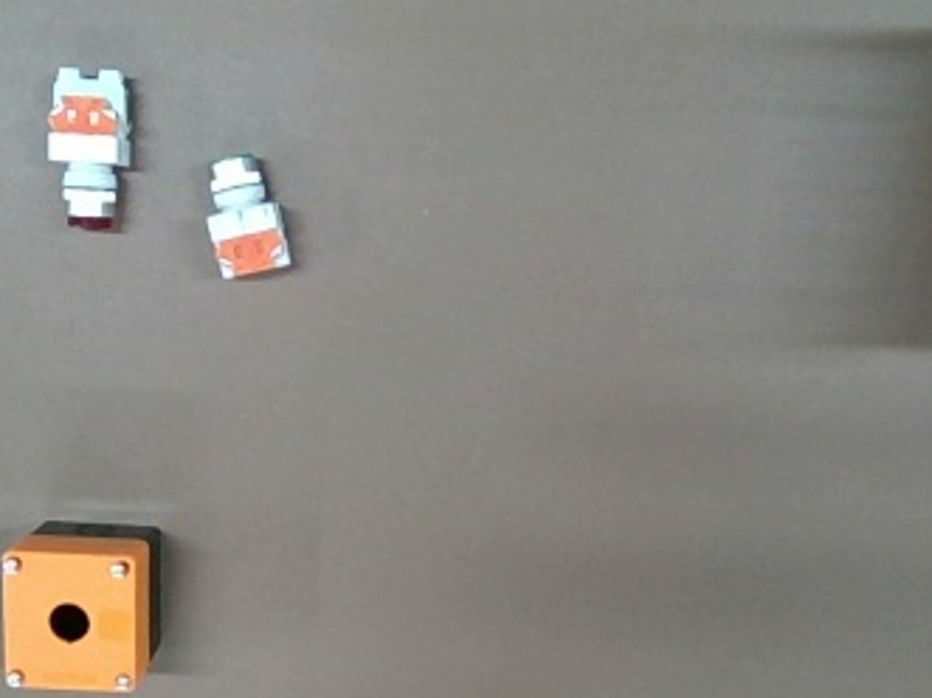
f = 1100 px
Which way would a fan aimed from the shorter white-and-orange block at (x=252, y=223) at the red button at (x=88, y=139) push the air, right or left as seen by the camera? left
If someone who confuses left with right were asked to point at the object on the right here, which would they point at, the shorter white-and-orange block at (x=252, y=223) or the red button at (x=88, y=139)? the red button
